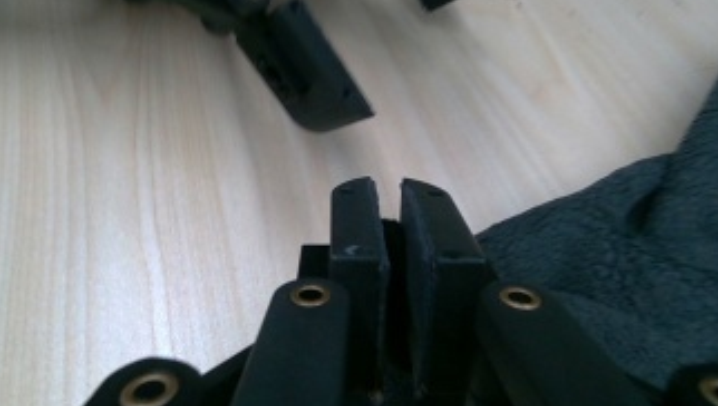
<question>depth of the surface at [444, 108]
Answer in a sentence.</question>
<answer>The depth is 7.8 inches.</answer>
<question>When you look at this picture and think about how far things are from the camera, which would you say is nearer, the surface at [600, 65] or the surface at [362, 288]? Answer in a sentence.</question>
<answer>The surface at [362, 288] is the nearer one.</answer>
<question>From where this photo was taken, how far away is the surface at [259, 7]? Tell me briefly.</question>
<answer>Maybe 4.8 inches.</answer>
